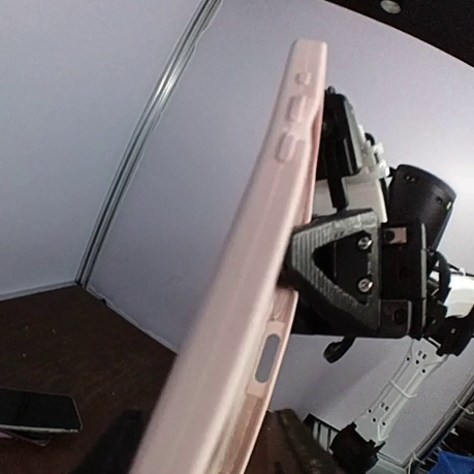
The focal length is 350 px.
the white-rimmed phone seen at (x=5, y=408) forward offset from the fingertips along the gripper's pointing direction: 19 centimetres
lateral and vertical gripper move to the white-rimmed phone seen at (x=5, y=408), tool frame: Left 27 centimetres, then down 27 centimetres
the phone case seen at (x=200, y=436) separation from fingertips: 5 centimetres
